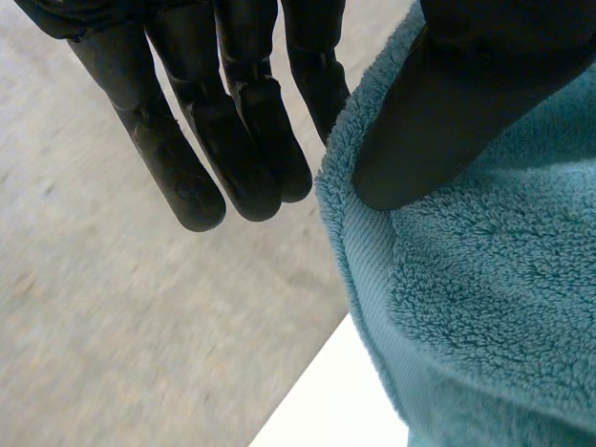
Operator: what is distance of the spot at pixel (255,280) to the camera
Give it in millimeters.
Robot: That's 630 millimeters.
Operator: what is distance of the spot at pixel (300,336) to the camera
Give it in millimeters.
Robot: That's 638 millimeters.
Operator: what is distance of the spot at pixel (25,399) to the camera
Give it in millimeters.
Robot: That's 508 millimeters.
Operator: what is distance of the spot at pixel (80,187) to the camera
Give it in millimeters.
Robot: That's 571 millimeters.
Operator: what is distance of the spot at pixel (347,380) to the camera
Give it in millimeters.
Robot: That's 517 millimeters.
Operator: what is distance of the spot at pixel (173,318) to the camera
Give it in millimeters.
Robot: That's 582 millimeters.
